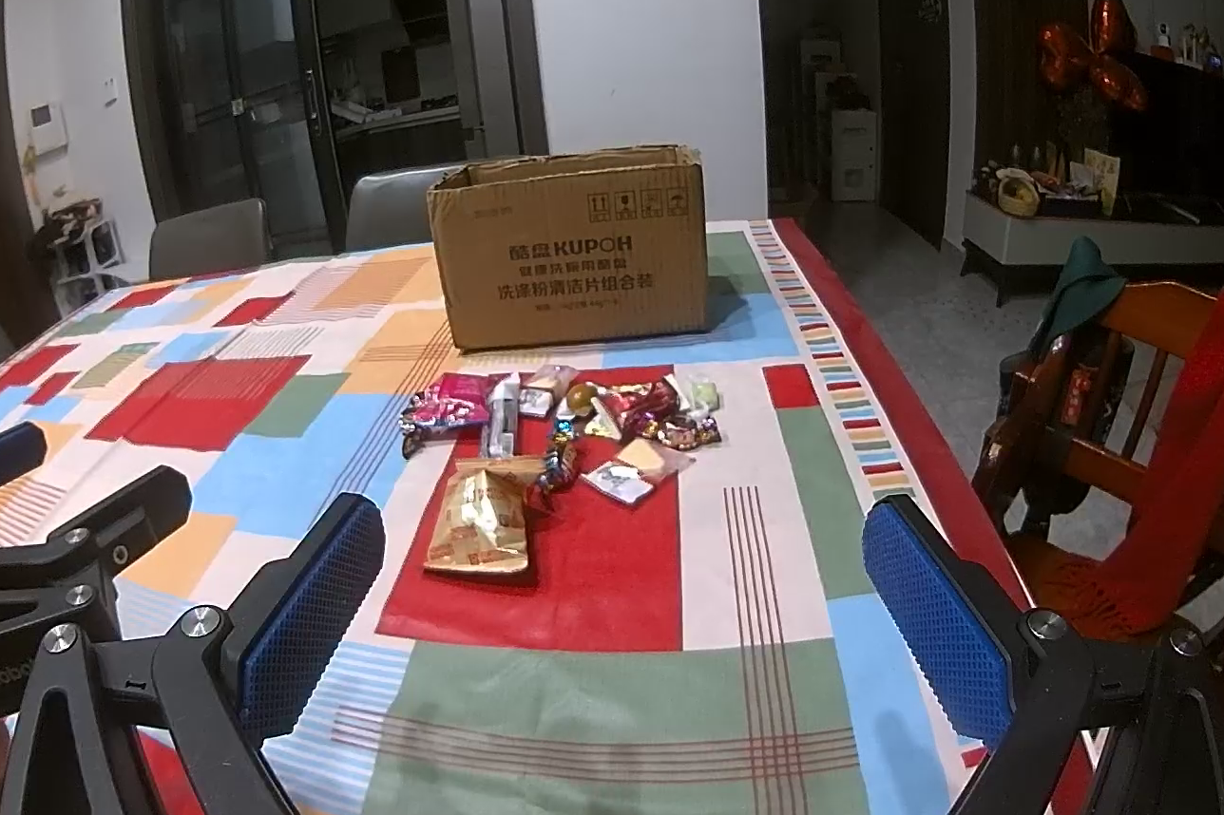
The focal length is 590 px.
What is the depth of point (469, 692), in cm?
22.6
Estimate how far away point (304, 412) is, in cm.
45.8
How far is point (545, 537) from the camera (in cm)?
32.0
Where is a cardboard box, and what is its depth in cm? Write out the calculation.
Location: (580, 245)
Endpoints: (438, 261), (704, 235)
Size in pixels = √((704 - 438)² + (261 - 235)²) = 267 px
Real size ≈ 23.1 cm
Depth = focal length × real size / size in pixels = 590 × 23.1 / 267 = 51.0 cm
